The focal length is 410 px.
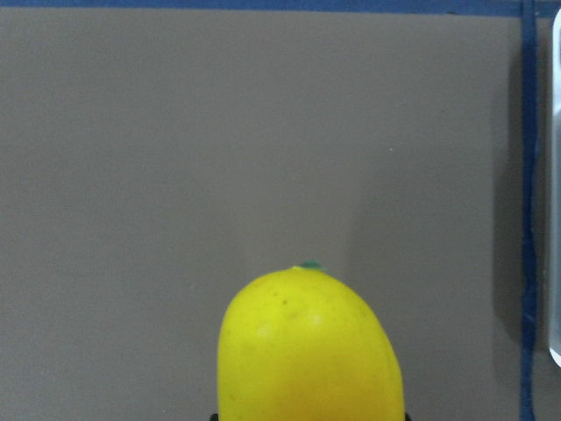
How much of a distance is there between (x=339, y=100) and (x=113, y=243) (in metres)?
0.153

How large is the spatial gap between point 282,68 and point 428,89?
0.279ft

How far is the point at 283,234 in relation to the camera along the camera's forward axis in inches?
9.16

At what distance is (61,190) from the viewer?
0.230m

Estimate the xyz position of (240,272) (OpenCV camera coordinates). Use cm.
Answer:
(-2.3, 3.4, 23.3)

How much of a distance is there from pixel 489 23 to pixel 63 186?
0.863 ft

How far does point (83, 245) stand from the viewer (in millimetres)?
230

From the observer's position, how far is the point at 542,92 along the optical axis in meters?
0.237

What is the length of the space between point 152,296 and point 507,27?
25.8 cm

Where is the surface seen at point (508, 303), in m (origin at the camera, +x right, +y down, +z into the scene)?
(0.133, 0.053, 0.237)

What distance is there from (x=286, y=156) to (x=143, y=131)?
0.270 feet

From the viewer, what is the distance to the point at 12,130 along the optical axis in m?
0.229

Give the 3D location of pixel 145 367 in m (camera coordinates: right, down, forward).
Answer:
(-0.077, 0.088, 0.232)

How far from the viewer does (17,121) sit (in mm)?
229

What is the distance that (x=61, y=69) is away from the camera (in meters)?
0.230

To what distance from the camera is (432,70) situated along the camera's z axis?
236mm

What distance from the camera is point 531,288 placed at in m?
0.236

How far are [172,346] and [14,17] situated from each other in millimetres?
206
